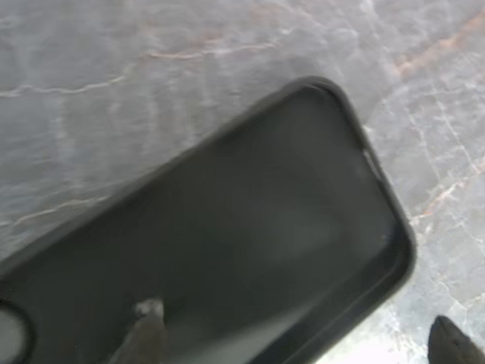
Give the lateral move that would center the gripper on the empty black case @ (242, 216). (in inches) About 0.6 inches left, I think.
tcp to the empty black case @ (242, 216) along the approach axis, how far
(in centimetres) Something like 2.1 centimetres.
